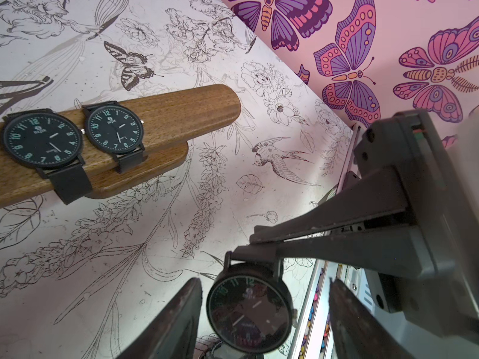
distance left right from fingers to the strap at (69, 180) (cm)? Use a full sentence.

Seen from the wrist camera, the strap at (69, 180) is offset from the fingertips by 15.2 centimeters to the left.

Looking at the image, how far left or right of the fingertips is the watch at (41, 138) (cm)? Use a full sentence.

Laterally, the watch at (41, 138) lies away from the gripper tips by 16.1 centimeters to the left.

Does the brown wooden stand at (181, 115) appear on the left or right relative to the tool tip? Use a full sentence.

With the gripper as reference, the brown wooden stand at (181, 115) sits to the left.

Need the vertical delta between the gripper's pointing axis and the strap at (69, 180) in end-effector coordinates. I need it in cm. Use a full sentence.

In the tool frame, the up-or-down offset from the tool line to the strap at (69, 180) is 1.5 centimeters up.

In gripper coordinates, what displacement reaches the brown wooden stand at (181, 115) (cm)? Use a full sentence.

The TCP reaches the brown wooden stand at (181, 115) after a tool-frame translation of 9.4 centimeters to the left, 4.3 centimeters up and 16.5 centimeters forward.

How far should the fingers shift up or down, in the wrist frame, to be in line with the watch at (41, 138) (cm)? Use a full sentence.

According to the wrist camera, the watch at (41, 138) sits relative to the claw's center line at 4.5 centimeters up.

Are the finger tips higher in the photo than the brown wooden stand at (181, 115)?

No.

